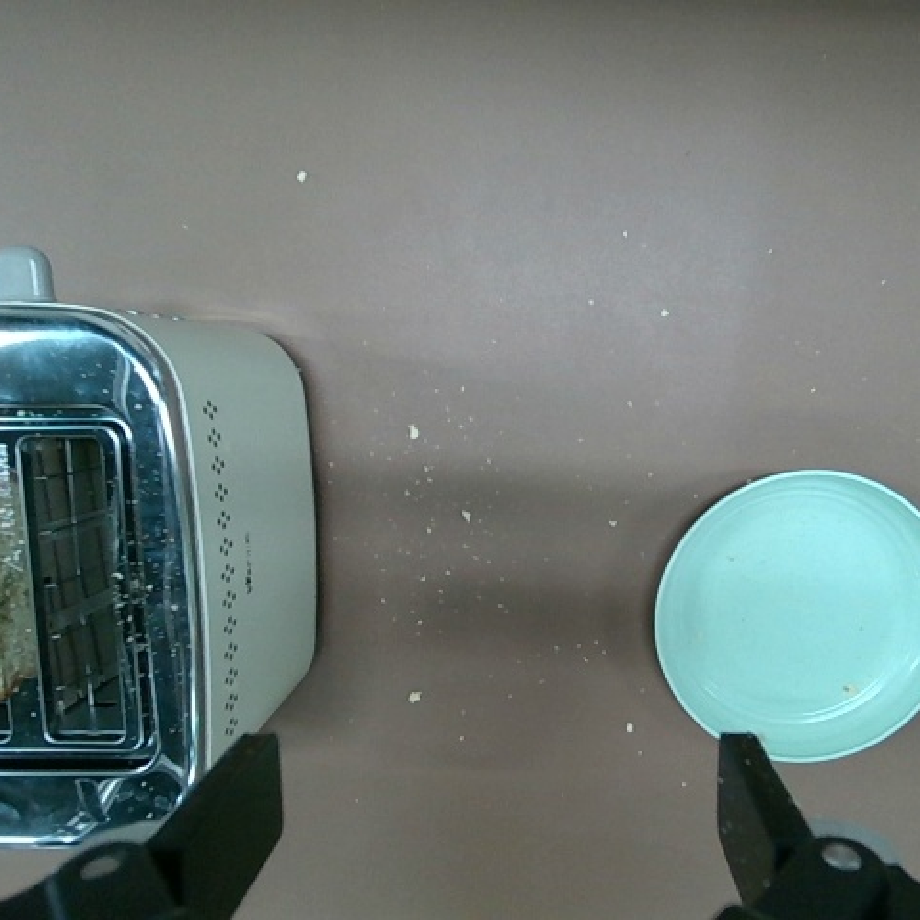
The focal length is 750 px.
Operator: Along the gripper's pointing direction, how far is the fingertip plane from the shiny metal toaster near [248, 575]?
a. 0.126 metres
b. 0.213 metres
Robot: b
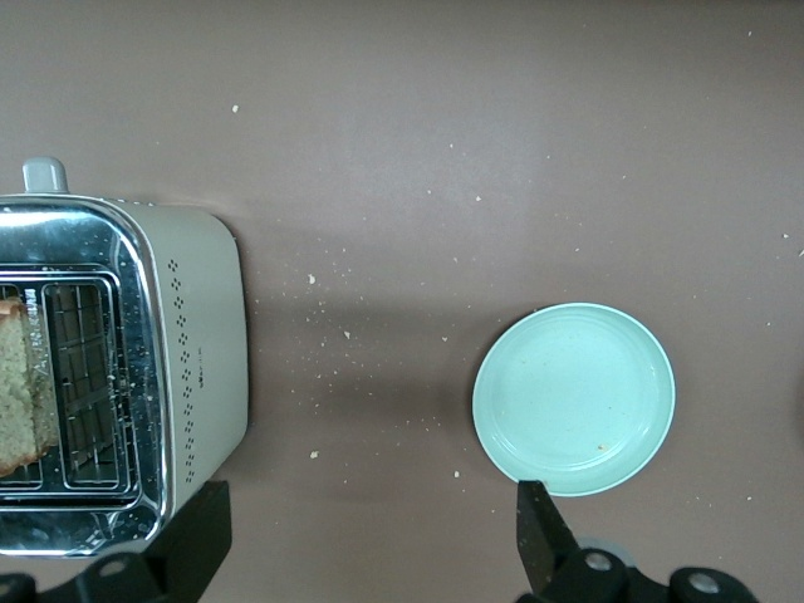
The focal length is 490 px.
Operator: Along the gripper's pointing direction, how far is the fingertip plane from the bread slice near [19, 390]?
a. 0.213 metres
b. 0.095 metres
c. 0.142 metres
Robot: c
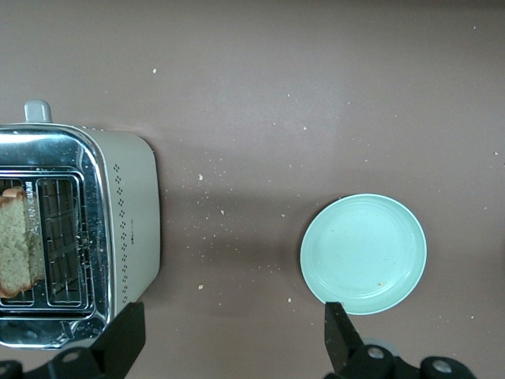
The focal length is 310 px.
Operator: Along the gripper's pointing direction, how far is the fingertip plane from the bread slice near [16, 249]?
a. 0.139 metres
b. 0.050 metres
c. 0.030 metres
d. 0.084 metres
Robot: a
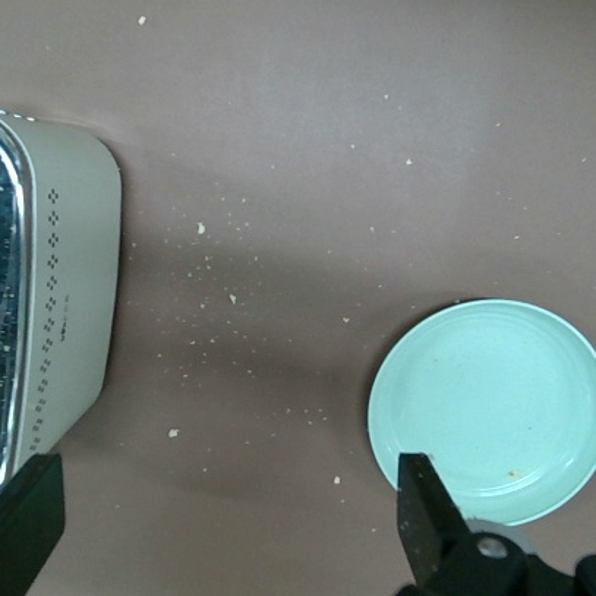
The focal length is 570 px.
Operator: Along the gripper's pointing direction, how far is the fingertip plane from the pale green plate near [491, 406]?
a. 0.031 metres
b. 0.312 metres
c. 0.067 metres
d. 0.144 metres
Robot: b
